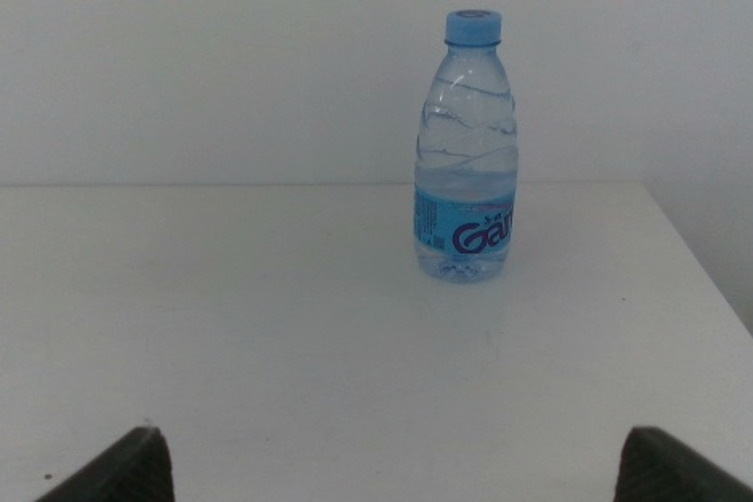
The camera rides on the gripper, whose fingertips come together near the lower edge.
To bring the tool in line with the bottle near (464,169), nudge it right.
